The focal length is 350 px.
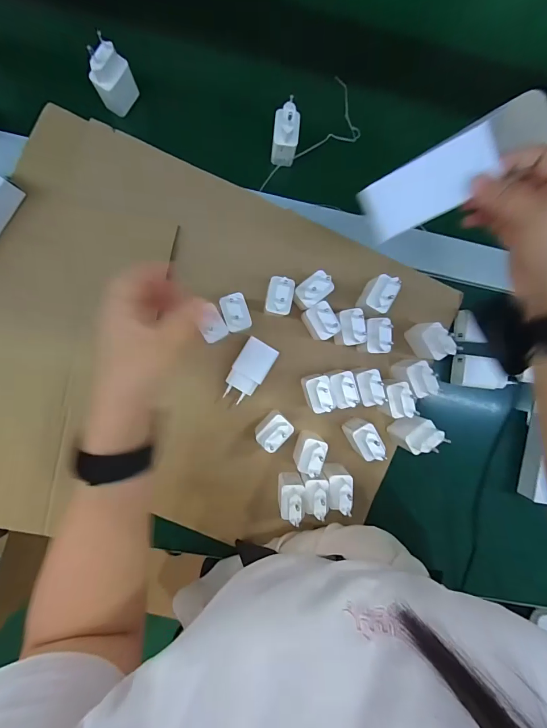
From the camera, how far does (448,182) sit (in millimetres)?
252

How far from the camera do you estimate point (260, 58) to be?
0.695m

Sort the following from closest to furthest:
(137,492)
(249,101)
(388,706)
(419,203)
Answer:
(388,706) < (419,203) < (137,492) < (249,101)

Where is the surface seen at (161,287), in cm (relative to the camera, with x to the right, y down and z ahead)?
(-9.2, -6.3, 28.9)

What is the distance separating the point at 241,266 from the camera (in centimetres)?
47.7

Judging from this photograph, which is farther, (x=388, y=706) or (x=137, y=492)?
(x=137, y=492)

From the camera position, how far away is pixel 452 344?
386mm

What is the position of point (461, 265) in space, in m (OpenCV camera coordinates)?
(0.218, -0.115, 0.408)

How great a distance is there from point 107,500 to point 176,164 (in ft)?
1.203

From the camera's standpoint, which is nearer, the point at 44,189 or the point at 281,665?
the point at 281,665

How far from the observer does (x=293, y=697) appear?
0.525 ft

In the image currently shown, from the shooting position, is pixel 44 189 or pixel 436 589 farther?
pixel 44 189

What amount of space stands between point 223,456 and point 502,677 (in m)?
0.328

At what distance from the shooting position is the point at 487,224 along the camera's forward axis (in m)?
0.276

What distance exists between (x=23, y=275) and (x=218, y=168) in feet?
1.692

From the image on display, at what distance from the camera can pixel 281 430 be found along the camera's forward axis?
37.2 centimetres

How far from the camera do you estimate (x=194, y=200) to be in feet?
1.413

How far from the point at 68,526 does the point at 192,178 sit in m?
0.385

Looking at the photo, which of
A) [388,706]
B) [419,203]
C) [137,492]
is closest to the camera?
[388,706]

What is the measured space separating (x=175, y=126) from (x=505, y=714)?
2.924 feet

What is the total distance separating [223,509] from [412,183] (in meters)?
0.395

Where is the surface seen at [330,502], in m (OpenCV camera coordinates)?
(0.064, 0.157, 0.397)

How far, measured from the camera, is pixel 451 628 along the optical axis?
18.2cm
